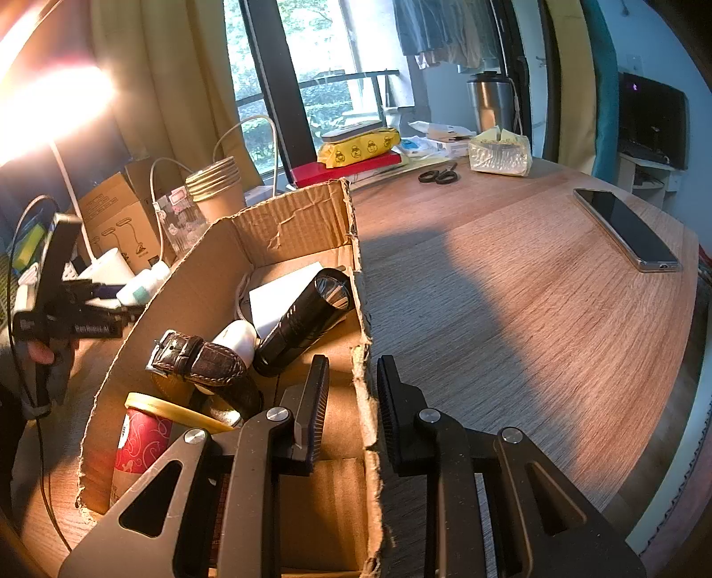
Is the flashlight located at (307, 320) small enough across to fit a 0.8 centimetres opening? no
The flashlight located at (307, 320) or the red can located at (143, 440): which one is nearer the camera? It looks like the red can is nearer.
Which is the more distant of the counter located at (512, 311) and the leather-strapped watch located at (200, 360)? Farther: the counter
